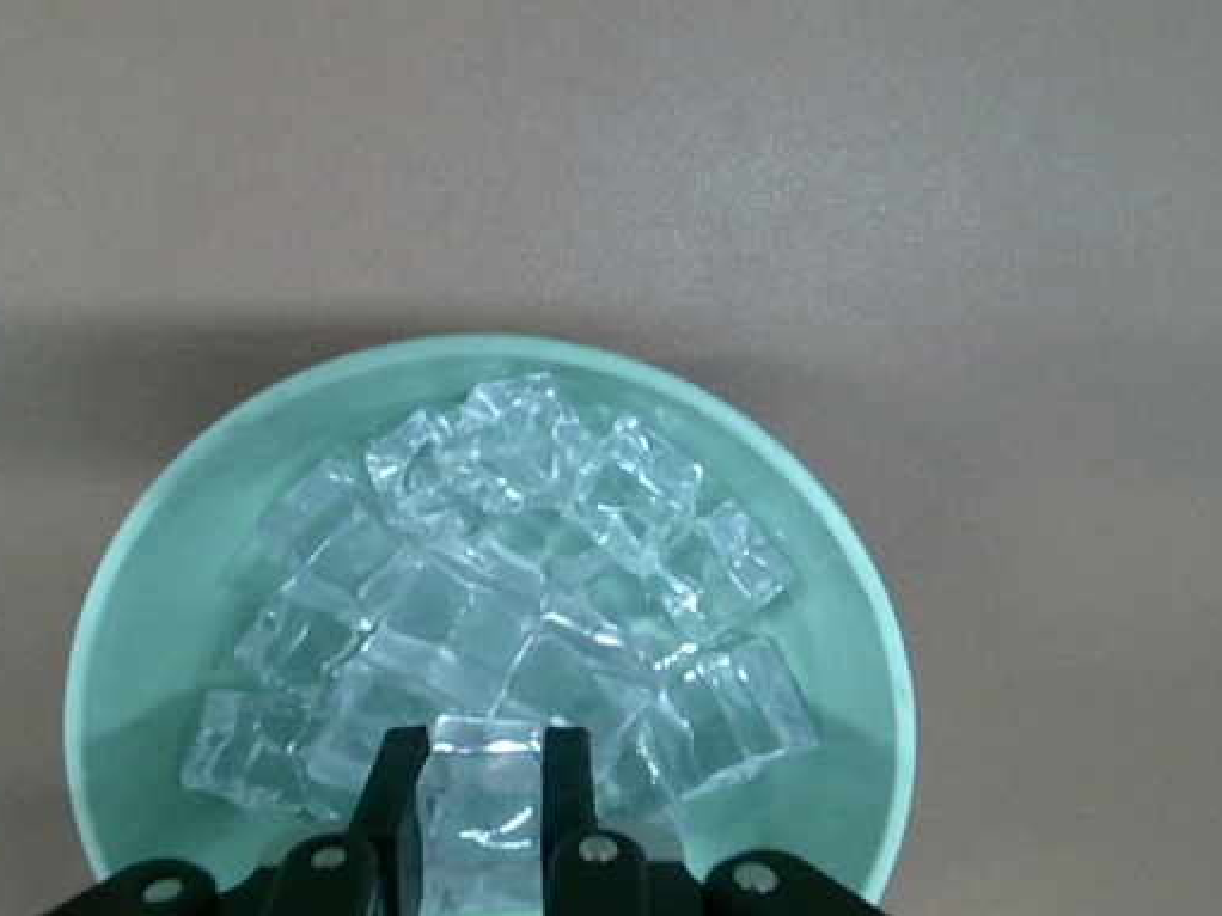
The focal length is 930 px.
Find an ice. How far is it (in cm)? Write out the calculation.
Location: (479, 785)
Endpoints: (478, 912), (481, 721)
Apparent size = √((481 − 478)² + (912 − 721)²) = 191 px
Real size ≈ 3.0 cm
Distance from the camera = focal length × real size / apparent size = 930 × 3.0 / 191 = 14.6 cm
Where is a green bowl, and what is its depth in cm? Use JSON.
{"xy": [182, 582], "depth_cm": 15.8}
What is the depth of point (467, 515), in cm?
16.5
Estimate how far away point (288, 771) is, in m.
0.168
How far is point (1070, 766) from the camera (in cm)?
19.8
